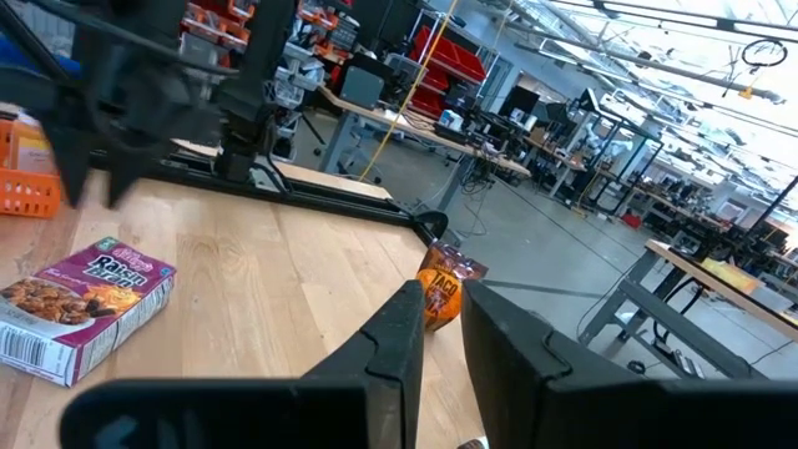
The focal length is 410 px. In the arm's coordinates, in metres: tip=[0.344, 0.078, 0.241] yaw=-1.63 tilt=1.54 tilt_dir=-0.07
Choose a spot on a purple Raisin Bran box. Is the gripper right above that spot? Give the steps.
Purple Raisin Bran box: pixel (72, 309)
Where the gripper would land: below the picture
Gap right in the picture ≈ -0.190 m
Gap up in the picture ≈ 0.150 m
Picture right, in the arm's axes = (cos(yaw), sin(yaw)) = (cos(-1.63), sin(-1.63)) = (-0.059, -0.998)
Picture up, in the arm's axes = (-sin(yaw), cos(yaw)) = (0.998, -0.059)
Move = gap right × picture right + gap up × picture up = -0.190 × (-0.059, -0.998) + 0.150 × (0.998, -0.059) = (0.161, 0.181) m
Goal = tip + move = (0.344, 0.078) + (0.161, 0.181) = (0.505, 0.259) m
Length of the move = √(0.161² + 0.181²) = 0.242 m
Lined up (within 0.02 m)? 0.242 ≥ 0.02, so no
